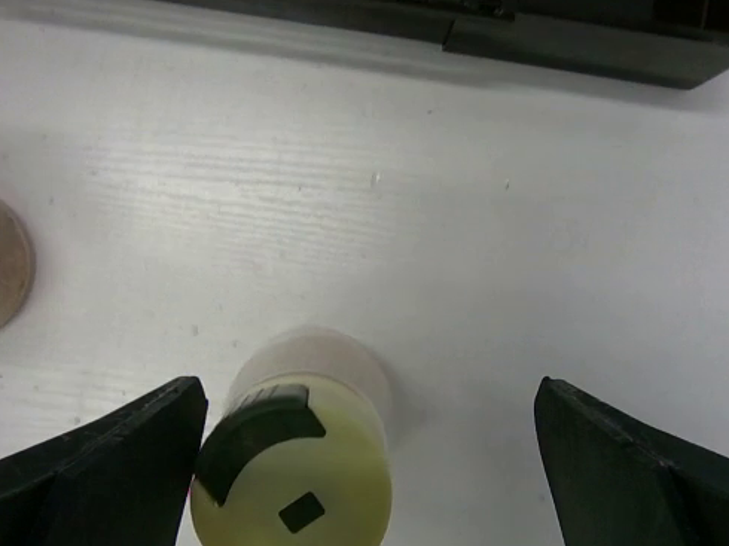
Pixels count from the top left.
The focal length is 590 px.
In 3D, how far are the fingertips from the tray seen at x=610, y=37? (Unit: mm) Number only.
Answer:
150
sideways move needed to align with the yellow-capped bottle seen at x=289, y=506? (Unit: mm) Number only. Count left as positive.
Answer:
17
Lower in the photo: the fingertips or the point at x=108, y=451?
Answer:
the point at x=108, y=451
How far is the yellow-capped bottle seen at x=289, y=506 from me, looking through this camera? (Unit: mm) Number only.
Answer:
131
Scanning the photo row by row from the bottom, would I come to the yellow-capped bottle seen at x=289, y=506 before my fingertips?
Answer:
yes
